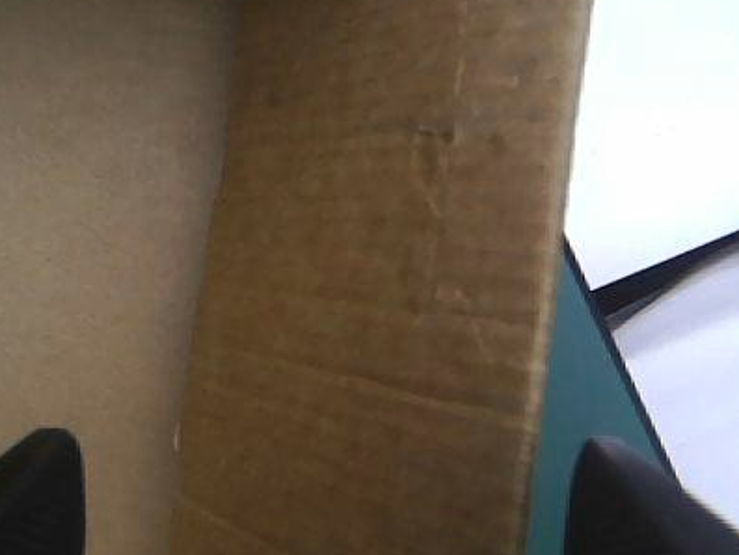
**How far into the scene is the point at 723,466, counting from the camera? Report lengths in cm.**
25.9 cm

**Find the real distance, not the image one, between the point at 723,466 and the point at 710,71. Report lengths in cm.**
10.9 cm

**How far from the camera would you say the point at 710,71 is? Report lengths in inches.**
10.3 in

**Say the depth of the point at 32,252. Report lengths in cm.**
23.2 cm

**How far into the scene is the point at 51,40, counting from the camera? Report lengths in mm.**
234 mm

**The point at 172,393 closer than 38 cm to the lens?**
Yes

